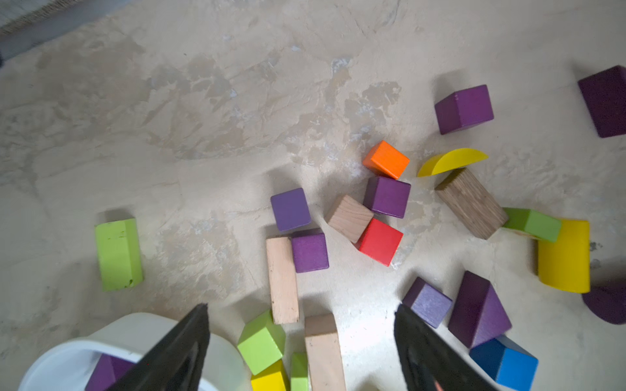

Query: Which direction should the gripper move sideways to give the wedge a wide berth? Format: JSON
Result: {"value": "left"}
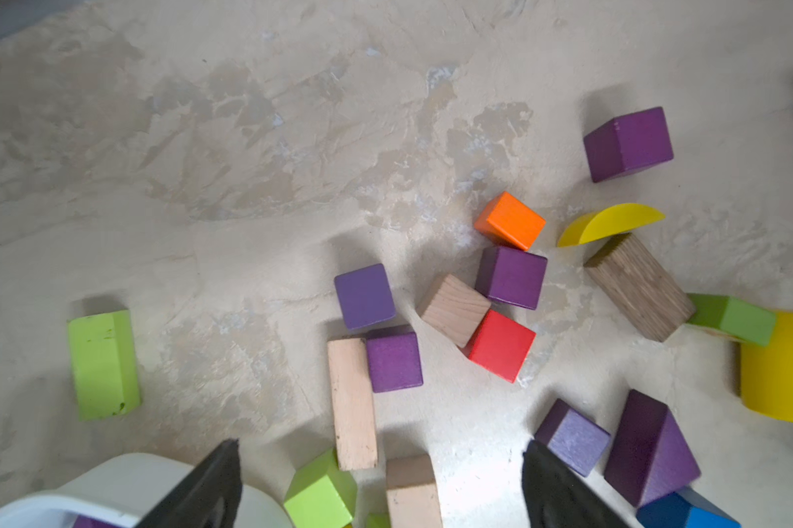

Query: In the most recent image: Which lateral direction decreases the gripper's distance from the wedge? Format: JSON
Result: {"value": "right"}
